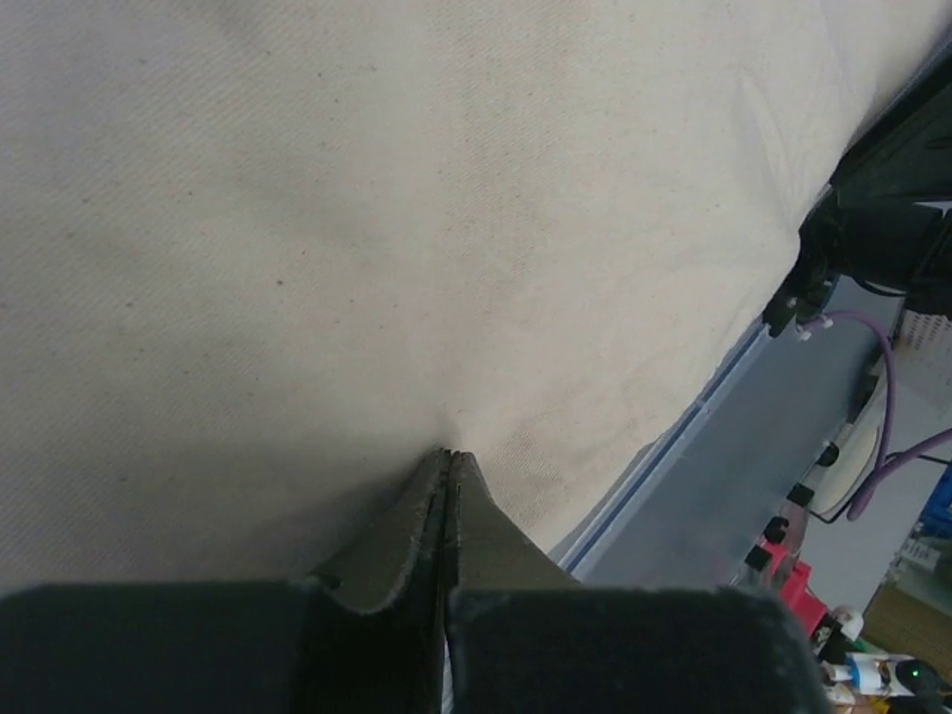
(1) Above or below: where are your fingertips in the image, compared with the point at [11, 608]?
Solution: In the image, the fingertips are above the point at [11, 608].
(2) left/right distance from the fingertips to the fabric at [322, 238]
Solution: 0.8 in to the left or so.
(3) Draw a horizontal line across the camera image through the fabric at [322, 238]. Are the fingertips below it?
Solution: Yes.
